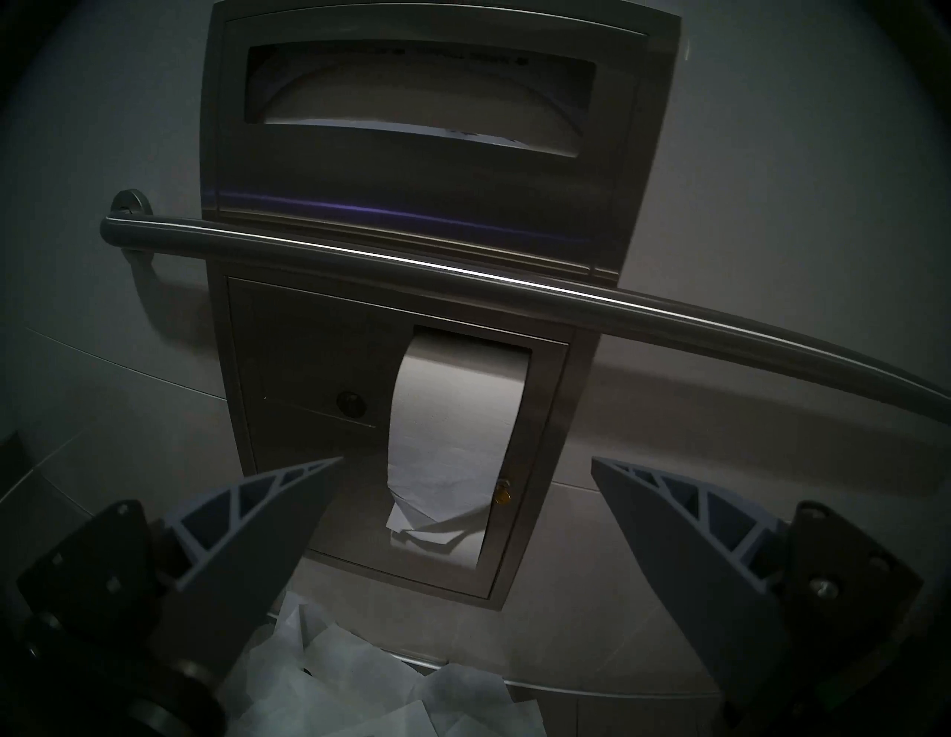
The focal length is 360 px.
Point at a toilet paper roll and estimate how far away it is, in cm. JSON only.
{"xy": [468, 458], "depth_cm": 35.4}
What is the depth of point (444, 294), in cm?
28.5
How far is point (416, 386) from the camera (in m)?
0.34
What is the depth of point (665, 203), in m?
0.28
